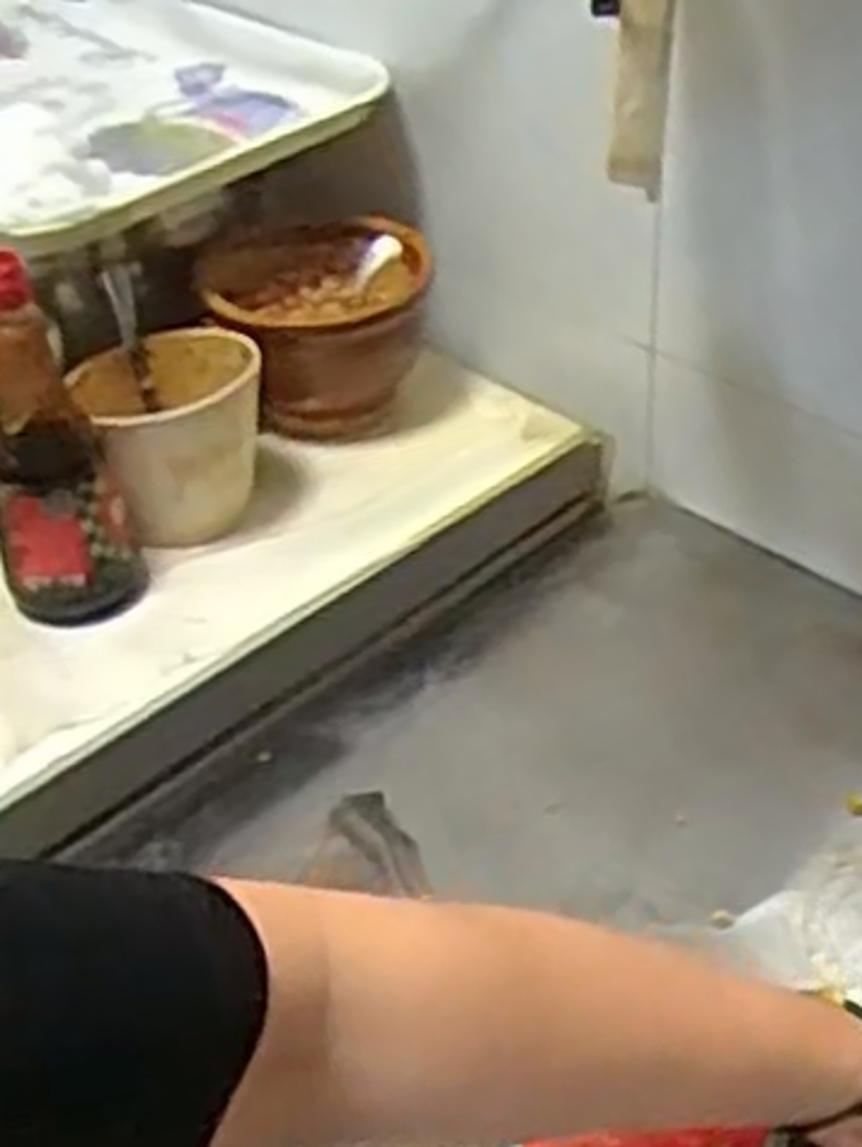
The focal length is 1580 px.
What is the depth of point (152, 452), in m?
0.918
